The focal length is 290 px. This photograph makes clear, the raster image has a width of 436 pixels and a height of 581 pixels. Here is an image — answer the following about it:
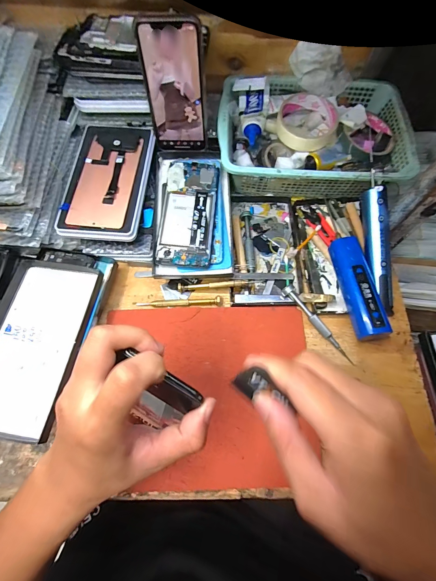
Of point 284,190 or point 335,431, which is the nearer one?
point 335,431

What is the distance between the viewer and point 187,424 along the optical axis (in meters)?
0.207

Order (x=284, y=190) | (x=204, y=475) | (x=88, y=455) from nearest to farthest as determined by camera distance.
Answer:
1. (x=88, y=455)
2. (x=204, y=475)
3. (x=284, y=190)

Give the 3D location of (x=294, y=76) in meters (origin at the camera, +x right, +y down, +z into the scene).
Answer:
(0.117, -0.327, 0.438)

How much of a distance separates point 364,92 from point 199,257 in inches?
14.83

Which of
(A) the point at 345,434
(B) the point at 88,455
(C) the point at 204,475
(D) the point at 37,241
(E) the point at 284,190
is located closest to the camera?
(A) the point at 345,434

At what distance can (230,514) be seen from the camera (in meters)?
0.404

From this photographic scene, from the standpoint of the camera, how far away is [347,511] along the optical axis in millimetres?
147

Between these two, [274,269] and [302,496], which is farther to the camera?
[274,269]

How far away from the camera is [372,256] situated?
0.369 metres

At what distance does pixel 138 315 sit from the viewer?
0.379 meters

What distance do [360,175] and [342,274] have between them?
134 mm

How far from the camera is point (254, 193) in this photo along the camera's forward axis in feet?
1.437

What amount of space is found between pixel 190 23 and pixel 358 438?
404 mm

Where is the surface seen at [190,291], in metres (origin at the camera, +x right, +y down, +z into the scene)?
(-0.038, 0.001, 0.395)

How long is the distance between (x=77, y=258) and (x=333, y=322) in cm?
34.8

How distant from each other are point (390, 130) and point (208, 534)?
0.635 metres

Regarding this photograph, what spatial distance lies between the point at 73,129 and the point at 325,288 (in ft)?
1.388

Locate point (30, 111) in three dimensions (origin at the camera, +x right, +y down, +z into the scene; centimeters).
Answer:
(-21.4, -20.4, 32.8)

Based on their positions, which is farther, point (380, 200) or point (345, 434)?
point (380, 200)

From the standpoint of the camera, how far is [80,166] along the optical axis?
0.394 m

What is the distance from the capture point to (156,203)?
15.56 inches

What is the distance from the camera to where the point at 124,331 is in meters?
0.203
